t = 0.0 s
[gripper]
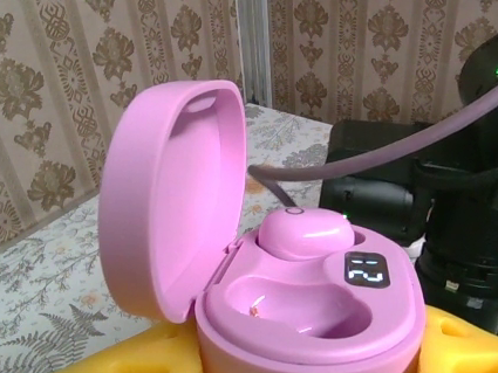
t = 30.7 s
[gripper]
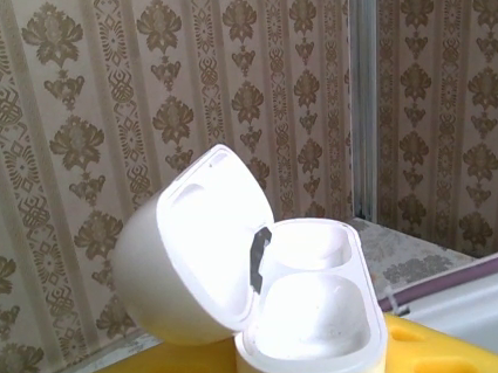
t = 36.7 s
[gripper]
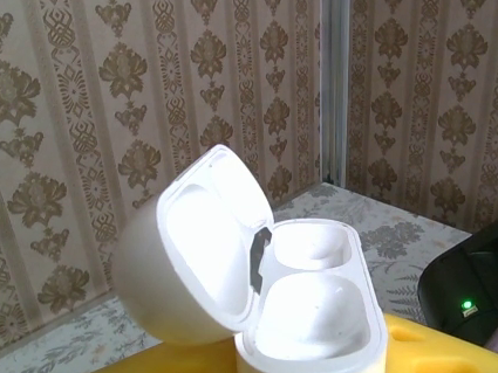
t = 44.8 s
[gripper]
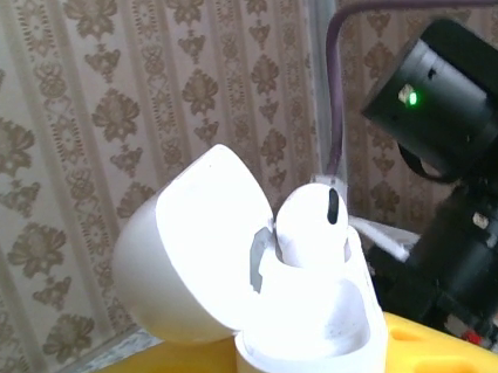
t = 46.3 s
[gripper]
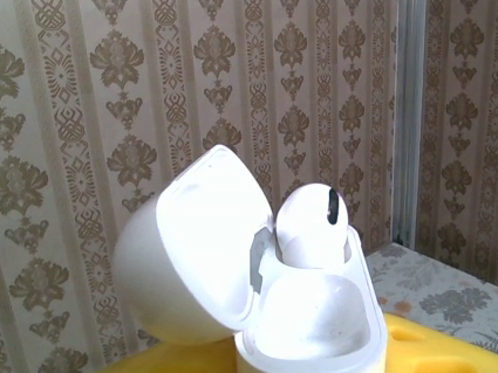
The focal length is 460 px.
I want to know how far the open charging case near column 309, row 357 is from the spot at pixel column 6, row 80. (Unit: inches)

22.8

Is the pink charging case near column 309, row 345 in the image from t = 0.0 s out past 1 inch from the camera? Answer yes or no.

Yes

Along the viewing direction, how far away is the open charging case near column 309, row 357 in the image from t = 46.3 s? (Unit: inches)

2.4

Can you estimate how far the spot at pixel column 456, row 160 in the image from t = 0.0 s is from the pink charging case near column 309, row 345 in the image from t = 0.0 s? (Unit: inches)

7.8

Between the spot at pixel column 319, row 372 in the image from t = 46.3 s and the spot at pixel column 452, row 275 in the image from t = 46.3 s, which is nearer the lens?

spot at pixel column 319, row 372 in the image from t = 46.3 s

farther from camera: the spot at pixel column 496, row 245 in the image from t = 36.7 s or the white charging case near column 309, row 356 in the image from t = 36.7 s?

spot at pixel column 496, row 245 in the image from t = 36.7 s

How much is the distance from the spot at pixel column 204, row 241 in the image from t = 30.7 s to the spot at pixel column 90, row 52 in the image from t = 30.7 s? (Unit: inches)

23.6

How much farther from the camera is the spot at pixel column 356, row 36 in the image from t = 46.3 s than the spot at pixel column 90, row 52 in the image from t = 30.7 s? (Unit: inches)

8.4

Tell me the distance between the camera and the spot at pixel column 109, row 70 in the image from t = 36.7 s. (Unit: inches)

23.9

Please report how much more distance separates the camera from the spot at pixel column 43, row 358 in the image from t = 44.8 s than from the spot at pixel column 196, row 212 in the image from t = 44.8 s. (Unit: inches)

22.3

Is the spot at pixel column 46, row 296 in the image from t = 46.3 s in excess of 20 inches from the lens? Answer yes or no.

Yes

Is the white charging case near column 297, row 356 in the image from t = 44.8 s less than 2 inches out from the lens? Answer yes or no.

No

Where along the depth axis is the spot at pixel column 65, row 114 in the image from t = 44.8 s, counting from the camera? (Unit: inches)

23.2

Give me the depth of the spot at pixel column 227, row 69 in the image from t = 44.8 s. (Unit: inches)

29.3

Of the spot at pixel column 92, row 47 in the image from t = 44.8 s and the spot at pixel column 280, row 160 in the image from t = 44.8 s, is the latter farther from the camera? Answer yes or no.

Yes

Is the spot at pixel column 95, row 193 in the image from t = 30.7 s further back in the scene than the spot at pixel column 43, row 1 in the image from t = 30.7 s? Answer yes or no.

Yes

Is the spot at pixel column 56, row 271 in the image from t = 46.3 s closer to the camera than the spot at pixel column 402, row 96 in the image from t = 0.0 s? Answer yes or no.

Yes

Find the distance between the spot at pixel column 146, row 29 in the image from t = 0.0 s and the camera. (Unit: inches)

26.8

